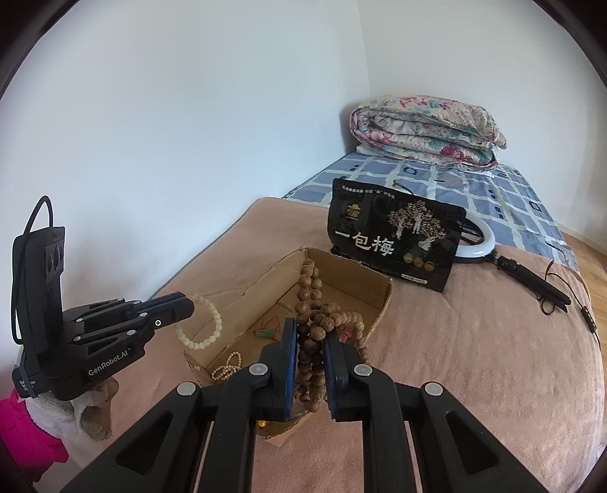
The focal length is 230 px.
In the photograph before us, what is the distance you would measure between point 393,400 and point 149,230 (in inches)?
19.80

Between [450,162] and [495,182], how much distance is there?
237mm

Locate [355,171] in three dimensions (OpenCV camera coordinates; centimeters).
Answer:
(19.9, -36.4, 86.3)

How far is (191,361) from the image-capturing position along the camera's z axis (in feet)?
0.826

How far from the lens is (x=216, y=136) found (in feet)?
1.542

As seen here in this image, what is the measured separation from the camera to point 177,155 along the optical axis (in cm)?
40.5

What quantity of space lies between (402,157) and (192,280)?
992 mm

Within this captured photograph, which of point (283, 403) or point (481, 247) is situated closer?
point (283, 403)

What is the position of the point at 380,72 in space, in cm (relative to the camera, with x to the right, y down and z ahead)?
(46.8, -119.3, 103.3)

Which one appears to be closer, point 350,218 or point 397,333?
point 397,333

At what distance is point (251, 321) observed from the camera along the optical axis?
347 millimetres

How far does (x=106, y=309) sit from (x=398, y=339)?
0.353 m

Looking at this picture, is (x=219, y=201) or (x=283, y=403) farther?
(x=219, y=201)

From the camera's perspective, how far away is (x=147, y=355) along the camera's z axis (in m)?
0.321

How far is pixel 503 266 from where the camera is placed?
0.348 meters

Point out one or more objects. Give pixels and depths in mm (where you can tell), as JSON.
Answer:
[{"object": "open cardboard box", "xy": [266, 288], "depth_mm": 354}, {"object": "pink blanket", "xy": [474, 341], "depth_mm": 268}, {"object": "pale bead bracelet", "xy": [207, 322]}]

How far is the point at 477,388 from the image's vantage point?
0.215 meters

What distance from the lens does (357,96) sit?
1.035 metres
